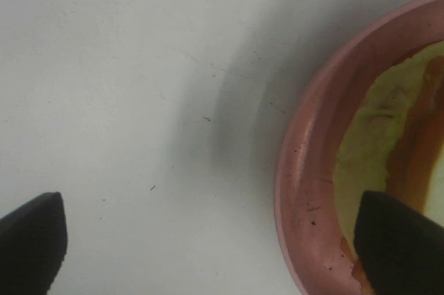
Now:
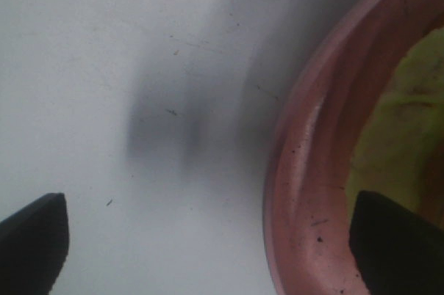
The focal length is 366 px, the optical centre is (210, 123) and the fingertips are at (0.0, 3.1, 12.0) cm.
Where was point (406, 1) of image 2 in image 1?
[375, 48]
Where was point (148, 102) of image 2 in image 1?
[190, 110]
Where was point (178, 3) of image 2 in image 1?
[219, 41]
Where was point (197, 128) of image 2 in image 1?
[224, 132]
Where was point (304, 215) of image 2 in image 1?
[302, 202]
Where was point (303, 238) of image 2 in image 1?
[301, 221]
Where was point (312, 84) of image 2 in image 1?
[310, 101]
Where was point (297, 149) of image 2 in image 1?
[298, 149]
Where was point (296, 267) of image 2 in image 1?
[296, 243]
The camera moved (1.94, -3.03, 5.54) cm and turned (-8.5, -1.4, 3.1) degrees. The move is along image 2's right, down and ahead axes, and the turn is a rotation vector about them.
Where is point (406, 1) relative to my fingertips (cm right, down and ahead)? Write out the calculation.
In image 1: (375, 48)
Lens distortion: small
With the camera's turn undone = (375, 48) rotated by (8.5, 1.4, -3.1) degrees = (388, -22)
Parallax in y = -22 - 1 = -23 px
Pixels from centre = -22 - 123 = -145 px
Depth = (focal length × move down - pixels from centre × move ahead) / parallax = (366 × (-3.03) - (-145) × 5.54) / (-23) = (-1108.98 - (-803.3)) / (-23) = -305.68 / (-23) = 13.3 cm
Right of the camera = (x - centre x) × depth / focal length = (406 - 210) × 13.3 / 366 = 7.1 cm
Down from the camera = (y - centre y) × depth / focal length = (1 - 123) × 13.3 / 366 = -4.4 cm
Offset = (right, down, depth) - fingertips = (7.1, -4.4, 13.3) - (0.0, 3.1, 12.0) = (7.1, -7.5, 1.3) cm
Would closing now pinch that exact spot? no
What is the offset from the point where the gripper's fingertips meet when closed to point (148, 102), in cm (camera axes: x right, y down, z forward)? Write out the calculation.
In image 1: (190, 110)
Lens distortion: small
With the camera's turn undone = (190, 110) rotated by (8.5, 1.4, -3.1) degrees = (197, 56)
Parallax in x = 197 - 148 = 49 px
Pixels from centre = 197 - 210 = -13 px
Depth = (focal length × move right - pixels from centre × move ahead) / parallax = (366 × 1.94 - (-13) × 5.54) / 49 = (710.04 - (-72.02)) / 49 = 782.06 / 49 = 16.0 cm
Right of the camera = (x - centre x) × depth / focal length = (148 - 210) × 16.0 / 366 = -2.7 cm
Down from the camera = (y - centre y) × depth / focal length = (102 - 123) × 16.0 / 366 = -0.9 cm
Offset = (right, down, depth) - fingertips = (-2.7, -0.9, 16.0) - (0.0, 3.1, 12.0) = (-2.7, -4.0, 4.0) cm
Would closing now pinch that exact spot? no
